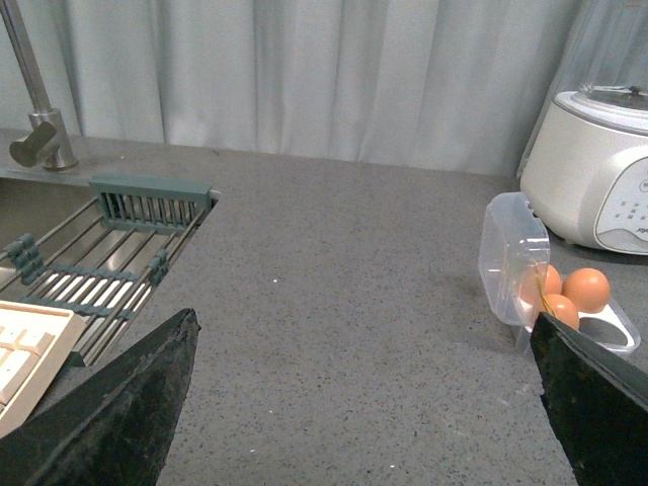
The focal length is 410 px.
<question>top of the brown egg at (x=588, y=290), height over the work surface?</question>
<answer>Measured up from the work surface, the highest point of the brown egg at (x=588, y=290) is at 61 mm.</answer>
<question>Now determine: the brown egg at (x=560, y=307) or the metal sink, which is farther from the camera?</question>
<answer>When the brown egg at (x=560, y=307) and the metal sink are compared by camera distance, the farther is the metal sink.</answer>
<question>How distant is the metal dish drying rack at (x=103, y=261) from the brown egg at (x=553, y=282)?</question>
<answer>As the crow flies, the brown egg at (x=553, y=282) to the metal dish drying rack at (x=103, y=261) is 553 mm.</answer>
